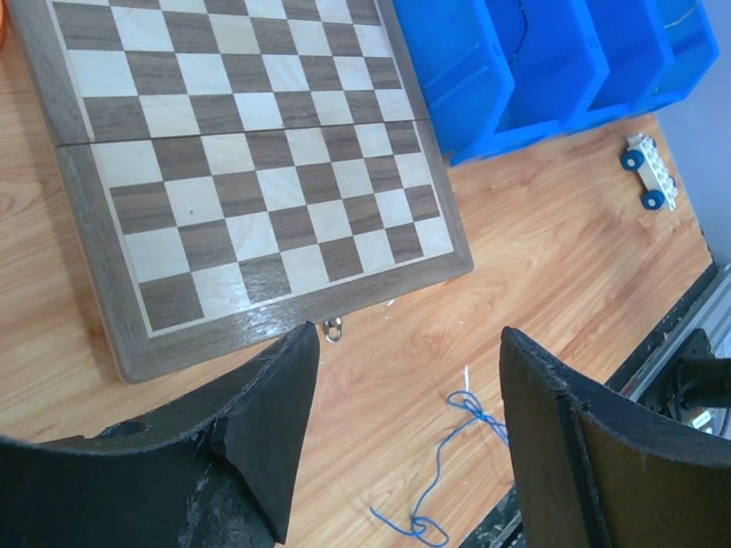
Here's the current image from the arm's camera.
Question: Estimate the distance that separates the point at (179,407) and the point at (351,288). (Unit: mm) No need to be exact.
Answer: 290

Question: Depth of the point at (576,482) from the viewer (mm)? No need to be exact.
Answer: 77

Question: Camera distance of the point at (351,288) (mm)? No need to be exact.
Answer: 378

